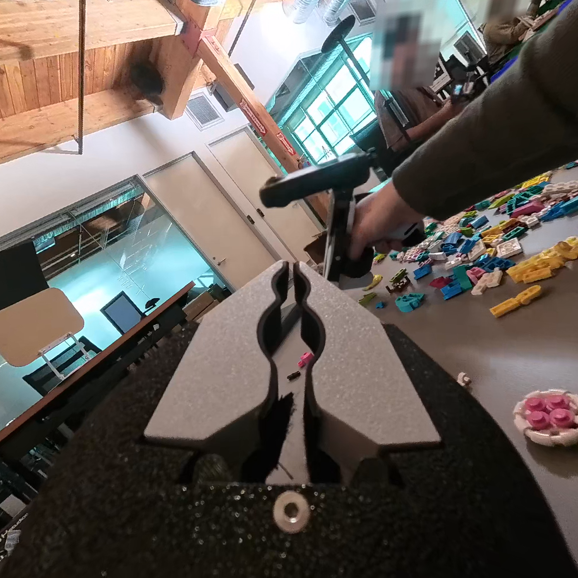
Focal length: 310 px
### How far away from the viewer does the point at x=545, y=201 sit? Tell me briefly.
The z-distance from the camera to the point at x=545, y=201 is 1.0 ft.

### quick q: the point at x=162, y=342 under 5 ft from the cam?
no

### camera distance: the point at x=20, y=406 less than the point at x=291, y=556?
no

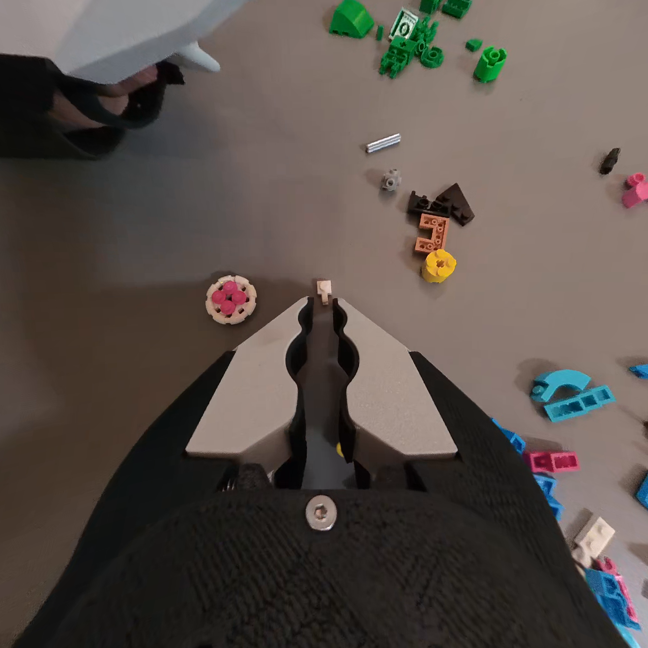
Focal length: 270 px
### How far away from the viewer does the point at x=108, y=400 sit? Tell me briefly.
The z-distance from the camera to the point at x=108, y=400 is 0.5 ft.

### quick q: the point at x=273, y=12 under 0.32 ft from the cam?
no

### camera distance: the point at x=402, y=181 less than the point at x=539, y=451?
no

